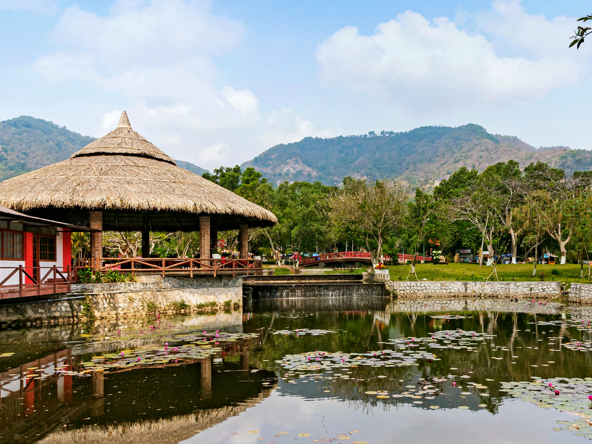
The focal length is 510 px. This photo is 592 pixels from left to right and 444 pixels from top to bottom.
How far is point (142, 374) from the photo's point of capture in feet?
32.3

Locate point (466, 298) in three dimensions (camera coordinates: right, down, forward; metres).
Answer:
(9.67, 4.35, 27.33)

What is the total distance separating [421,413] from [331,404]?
1.48 metres

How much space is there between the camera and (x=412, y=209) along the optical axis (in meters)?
48.3

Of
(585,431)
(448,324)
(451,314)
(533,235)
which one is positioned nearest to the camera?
(585,431)

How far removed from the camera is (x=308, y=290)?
2900 centimetres

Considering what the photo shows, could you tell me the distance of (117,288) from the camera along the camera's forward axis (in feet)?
62.6

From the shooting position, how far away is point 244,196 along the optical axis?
41188 mm

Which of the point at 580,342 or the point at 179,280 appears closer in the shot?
the point at 580,342

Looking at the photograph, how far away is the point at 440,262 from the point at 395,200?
952 cm

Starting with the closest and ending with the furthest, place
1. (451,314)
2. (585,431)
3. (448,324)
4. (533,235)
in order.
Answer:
(585,431), (448,324), (451,314), (533,235)

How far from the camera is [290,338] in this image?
1503cm

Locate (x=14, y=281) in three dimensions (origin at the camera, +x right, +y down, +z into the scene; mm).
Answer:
(-9188, 2119, 18225)

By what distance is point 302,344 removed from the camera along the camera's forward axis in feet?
45.5

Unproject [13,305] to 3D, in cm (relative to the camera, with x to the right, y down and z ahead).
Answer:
(-858, 270, 1682)

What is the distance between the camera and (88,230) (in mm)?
20798

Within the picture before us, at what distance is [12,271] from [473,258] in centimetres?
4306

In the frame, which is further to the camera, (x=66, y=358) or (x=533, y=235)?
(x=533, y=235)

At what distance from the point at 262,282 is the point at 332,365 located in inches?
699

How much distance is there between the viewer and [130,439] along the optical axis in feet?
21.1

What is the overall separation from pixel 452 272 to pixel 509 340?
68.2ft

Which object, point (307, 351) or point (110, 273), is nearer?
point (307, 351)

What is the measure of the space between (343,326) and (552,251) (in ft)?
127
